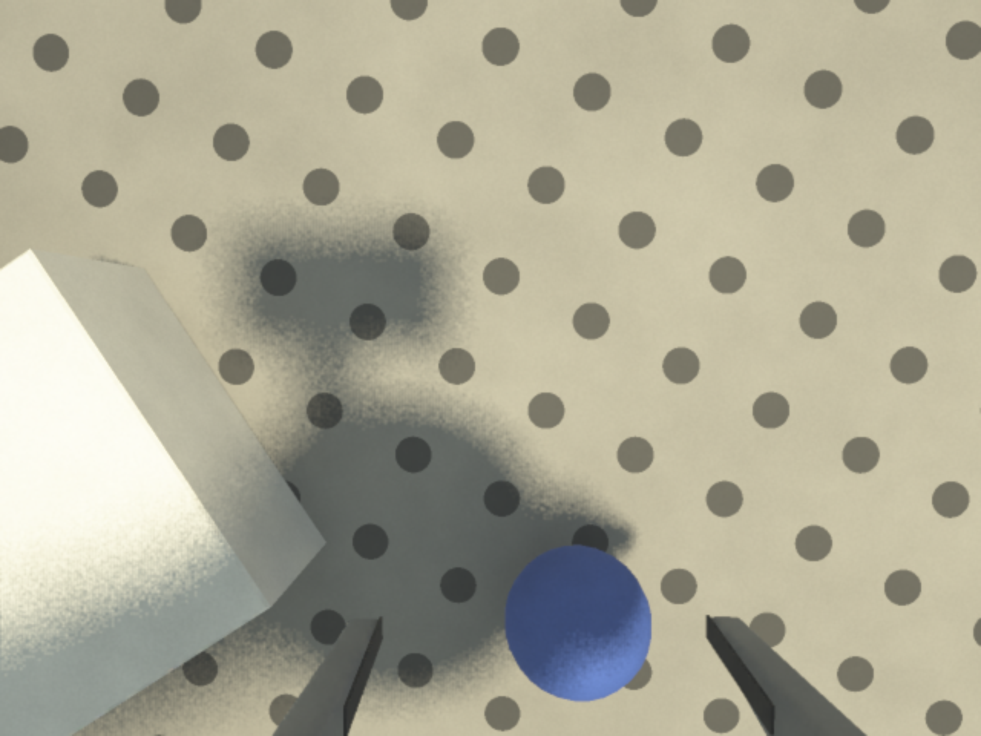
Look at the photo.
Work out how far left or right the box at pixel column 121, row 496 is from the claw. Roughly is fine. Answer in a sentence. -> Measured sideways from the fingers, the position of the box is 10 cm left.
To center pixel column 137, row 275 on the gripper's axis, what sideways and vertical motion is required? Roughly is fine. Answer in a sentence. -> Aiming the tool tip at pixel column 137, row 275 without moving forward requires 11 cm left and 8 cm up.
closer to the fingers: the ball or pixel column 912, row 402
Answer in a sentence. -> Looking at the ball and pixel column 912, row 402, the one closer to the robot's fingers is the ball.
From the wrist cam's point of view, where is pixel column 321, row 637 relative to the gripper's aim, horizontally and vertically? Roughly is fine. Answer in a sentence. -> To aim the arm at pixel column 321, row 637, jog it 6 cm left and 3 cm down.
How much approach distance remains between the fingertips and pixel column 137, row 275? Roughly is fine. Answer in a sentence. -> To be level with pixel column 137, row 275, the gripper must still advance 6 cm.
what is distance of the box to the camera
Roughly is fine. Answer in a sentence. -> The z-distance from the camera to the box is 16 cm.
How far in the gripper's pointing direction does pixel column 321, row 637 lie beyond the fingertips? Roughly is fine. Answer in a sentence. -> Along the gripper's pointing direction, pixel column 321, row 637 lies ahead of the fingertips by 6 cm.
